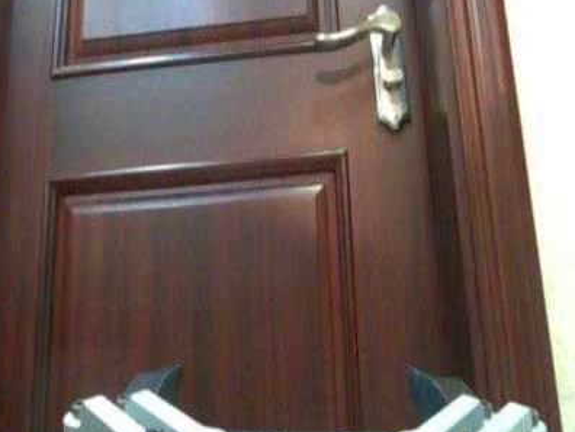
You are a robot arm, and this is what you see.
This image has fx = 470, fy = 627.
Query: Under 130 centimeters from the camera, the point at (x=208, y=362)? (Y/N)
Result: Y
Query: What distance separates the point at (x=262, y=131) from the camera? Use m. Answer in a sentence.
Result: From the lens, the point at (x=262, y=131) is about 0.696 meters away.
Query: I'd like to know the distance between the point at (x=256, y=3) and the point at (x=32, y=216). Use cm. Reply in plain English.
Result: Straight-line distance, the point at (x=256, y=3) to the point at (x=32, y=216): 41.8 centimeters.
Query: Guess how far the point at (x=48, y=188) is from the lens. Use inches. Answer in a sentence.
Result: The point at (x=48, y=188) appears at a camera distance of 27.3 inches.
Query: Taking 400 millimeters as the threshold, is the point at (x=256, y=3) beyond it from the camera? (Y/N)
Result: Y
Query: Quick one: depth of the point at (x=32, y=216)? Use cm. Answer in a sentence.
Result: From the lens, the point at (x=32, y=216) is about 68.5 centimeters away.
